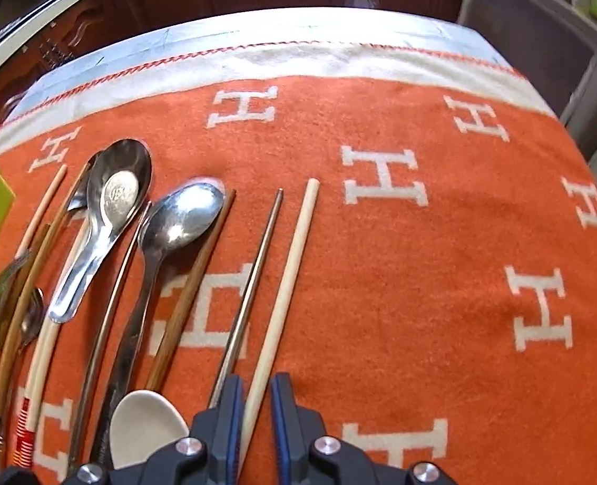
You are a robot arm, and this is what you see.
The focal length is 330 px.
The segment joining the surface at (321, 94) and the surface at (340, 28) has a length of 15.8 cm.
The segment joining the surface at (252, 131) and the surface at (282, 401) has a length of 16.3 cm.
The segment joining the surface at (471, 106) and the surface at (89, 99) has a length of 34.5 cm.
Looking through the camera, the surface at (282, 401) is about 9.4 cm away.
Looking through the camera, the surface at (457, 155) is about 18.6 cm away.
